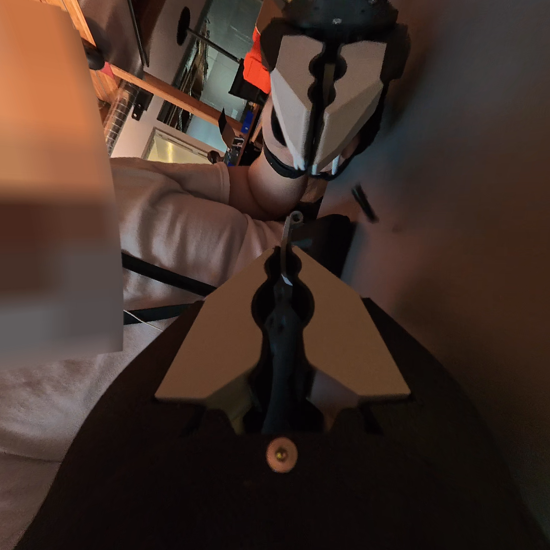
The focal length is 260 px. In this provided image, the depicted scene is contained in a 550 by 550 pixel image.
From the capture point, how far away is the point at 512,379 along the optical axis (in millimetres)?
75

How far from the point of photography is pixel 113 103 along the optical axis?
14.133 feet

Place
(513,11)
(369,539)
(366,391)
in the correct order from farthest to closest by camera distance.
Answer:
(513,11)
(366,391)
(369,539)

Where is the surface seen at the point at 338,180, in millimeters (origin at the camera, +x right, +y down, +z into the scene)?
(60, -89, 245)

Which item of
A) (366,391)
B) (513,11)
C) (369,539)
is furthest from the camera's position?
(513,11)

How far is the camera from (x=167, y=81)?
4586 millimetres

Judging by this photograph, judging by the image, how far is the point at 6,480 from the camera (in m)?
0.25

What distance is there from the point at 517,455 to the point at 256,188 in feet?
1.26

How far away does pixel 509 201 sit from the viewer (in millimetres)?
92

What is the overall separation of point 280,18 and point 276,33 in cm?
2.4

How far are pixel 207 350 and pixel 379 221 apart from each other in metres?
0.13

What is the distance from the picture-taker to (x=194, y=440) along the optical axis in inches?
2.12

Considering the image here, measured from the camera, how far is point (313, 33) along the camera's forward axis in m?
0.16

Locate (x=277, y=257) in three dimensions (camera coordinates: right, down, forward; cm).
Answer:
(0.2, -0.8, 12.4)

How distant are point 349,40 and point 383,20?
22 millimetres

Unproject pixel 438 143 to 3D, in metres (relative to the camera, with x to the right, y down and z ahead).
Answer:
(0.087, -0.070, 0.135)

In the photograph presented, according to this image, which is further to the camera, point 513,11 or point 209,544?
point 513,11

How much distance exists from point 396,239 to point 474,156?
0.05 meters

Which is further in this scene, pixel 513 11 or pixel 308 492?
pixel 513 11

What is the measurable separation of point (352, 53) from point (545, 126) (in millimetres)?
104

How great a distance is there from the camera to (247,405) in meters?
0.07

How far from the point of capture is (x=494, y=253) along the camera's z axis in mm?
91
